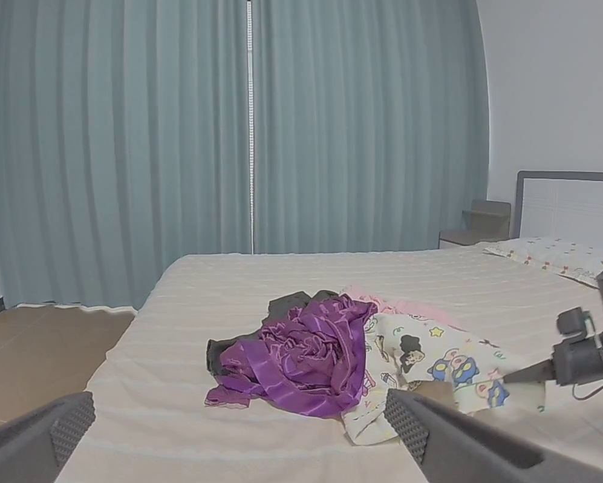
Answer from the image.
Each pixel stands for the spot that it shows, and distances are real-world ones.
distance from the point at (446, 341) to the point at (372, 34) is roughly 1869 millimetres
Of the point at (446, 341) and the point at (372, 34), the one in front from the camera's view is the point at (446, 341).
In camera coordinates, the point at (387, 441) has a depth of 379 millimetres.
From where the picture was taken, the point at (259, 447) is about 359 millimetres away.
